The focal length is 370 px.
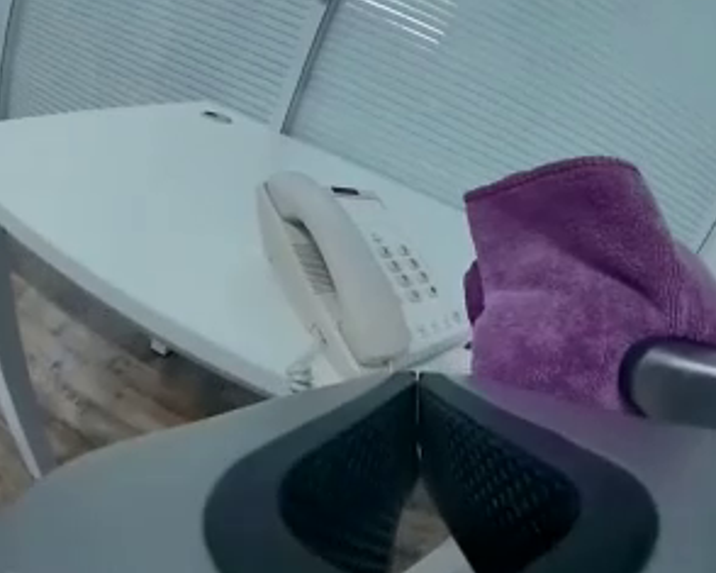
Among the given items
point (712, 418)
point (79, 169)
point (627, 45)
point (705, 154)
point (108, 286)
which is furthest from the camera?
point (705, 154)

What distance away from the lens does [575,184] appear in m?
0.107

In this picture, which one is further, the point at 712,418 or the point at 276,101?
the point at 276,101

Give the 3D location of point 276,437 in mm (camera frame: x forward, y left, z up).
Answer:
(84, 18, -34)

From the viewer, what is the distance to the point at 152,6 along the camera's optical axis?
0.699 m

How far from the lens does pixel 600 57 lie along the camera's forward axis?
559 mm

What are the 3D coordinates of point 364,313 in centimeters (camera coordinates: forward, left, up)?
(27.2, -0.4, -2.0)

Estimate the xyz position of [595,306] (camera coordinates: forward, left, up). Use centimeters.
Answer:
(11.2, -8.0, -1.0)

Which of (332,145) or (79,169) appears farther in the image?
(332,145)

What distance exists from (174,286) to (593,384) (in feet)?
0.984

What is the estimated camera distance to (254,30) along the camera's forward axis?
2.244 ft

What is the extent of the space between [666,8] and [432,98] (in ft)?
1.880

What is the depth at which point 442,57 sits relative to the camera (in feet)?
2.116

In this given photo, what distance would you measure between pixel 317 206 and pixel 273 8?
2.106 feet

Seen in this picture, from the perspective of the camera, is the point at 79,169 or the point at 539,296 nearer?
the point at 539,296

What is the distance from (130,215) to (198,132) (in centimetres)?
32.6

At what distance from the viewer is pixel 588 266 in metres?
0.114

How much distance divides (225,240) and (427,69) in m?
0.563

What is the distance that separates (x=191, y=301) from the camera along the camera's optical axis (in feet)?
0.980

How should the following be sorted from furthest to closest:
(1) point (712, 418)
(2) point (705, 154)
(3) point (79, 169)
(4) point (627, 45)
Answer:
1. (2) point (705, 154)
2. (4) point (627, 45)
3. (3) point (79, 169)
4. (1) point (712, 418)

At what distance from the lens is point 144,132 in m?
0.518

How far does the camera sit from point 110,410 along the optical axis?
0.931m
